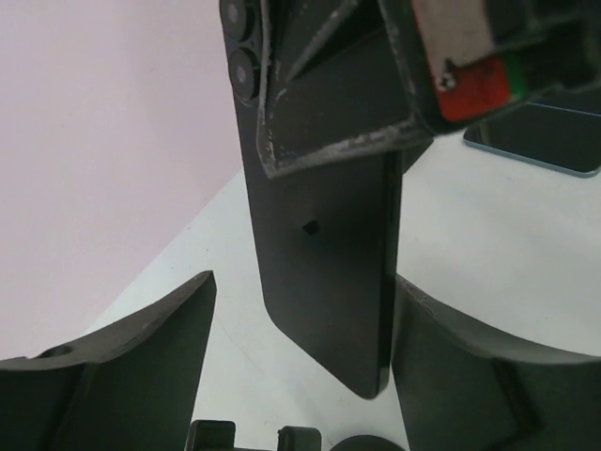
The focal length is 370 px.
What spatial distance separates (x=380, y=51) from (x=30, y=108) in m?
0.58

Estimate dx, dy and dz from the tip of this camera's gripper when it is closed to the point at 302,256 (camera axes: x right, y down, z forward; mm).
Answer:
(2, -8, -18)

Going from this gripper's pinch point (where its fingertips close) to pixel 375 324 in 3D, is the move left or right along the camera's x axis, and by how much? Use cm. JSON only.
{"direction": "right", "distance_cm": 2.4}

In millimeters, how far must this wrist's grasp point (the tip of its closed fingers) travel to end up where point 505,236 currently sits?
302

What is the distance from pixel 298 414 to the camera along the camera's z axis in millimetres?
387

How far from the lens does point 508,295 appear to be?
1.116 feet

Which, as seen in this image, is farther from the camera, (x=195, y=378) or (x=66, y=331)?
(x=66, y=331)

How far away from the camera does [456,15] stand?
42mm

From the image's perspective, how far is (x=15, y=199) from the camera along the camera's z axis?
1.737ft

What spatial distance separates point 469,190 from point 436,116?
1.342ft

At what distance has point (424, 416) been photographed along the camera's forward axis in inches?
3.99

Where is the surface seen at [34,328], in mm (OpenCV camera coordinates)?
(-470, 174, 634)

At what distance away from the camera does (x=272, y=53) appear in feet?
0.33

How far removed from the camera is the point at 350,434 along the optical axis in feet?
1.15

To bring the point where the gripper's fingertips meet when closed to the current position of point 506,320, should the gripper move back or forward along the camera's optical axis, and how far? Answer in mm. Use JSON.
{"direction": "forward", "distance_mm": 181}

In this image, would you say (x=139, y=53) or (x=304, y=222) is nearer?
(x=304, y=222)

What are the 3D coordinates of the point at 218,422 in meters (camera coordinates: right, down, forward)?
(-0.053, 0.121, 0.227)

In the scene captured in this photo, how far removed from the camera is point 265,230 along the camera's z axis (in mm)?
151

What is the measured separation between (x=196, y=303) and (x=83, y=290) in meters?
0.64

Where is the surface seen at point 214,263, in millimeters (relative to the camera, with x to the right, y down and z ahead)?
(-144, 56, 591)

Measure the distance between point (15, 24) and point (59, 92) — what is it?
0.272 feet

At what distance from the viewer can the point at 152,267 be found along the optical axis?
2.226 feet

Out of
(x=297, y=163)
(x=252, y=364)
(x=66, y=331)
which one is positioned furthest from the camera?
(x=66, y=331)

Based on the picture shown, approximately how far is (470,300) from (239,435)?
29.1 cm

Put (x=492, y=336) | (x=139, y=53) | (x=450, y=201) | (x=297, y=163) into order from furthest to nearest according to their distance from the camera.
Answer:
(x=139, y=53) → (x=450, y=201) → (x=297, y=163) → (x=492, y=336)

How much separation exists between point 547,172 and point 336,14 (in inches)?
15.52

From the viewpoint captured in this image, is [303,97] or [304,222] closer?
[303,97]
